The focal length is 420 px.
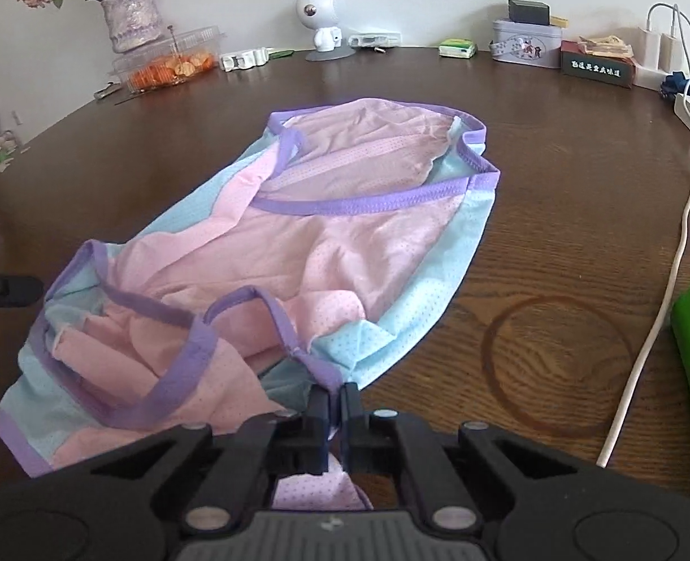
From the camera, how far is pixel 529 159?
30.3 cm

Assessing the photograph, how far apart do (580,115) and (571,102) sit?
1.75 inches

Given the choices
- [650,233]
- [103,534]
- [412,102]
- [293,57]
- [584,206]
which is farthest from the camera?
[293,57]

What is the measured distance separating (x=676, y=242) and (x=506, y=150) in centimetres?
15.7

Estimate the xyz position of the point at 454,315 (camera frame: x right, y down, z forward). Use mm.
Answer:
(53, 17, 198)

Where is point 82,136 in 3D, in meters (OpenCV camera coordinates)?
(-0.453, -0.255, 0.595)

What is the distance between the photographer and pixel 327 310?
0.562 ft

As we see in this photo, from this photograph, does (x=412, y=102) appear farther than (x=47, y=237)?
Yes

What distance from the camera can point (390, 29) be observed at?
2.113ft

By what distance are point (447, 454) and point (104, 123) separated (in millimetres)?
765

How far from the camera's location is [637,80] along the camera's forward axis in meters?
0.434

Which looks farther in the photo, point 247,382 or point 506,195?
point 506,195

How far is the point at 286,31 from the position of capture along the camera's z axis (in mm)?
725

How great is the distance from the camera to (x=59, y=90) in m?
1.189

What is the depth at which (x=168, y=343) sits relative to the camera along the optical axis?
0.167 meters

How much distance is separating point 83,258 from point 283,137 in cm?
19.9

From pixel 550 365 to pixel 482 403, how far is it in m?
0.038

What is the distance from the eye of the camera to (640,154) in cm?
29.9

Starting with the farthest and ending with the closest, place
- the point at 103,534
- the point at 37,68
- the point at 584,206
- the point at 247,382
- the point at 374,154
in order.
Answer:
the point at 37,68
the point at 374,154
the point at 584,206
the point at 247,382
the point at 103,534

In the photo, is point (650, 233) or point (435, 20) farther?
point (435, 20)

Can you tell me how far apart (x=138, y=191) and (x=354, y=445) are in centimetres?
36.0

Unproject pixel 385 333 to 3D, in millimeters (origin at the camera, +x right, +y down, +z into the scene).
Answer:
(17, 22, 174)

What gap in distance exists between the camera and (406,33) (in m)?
0.638
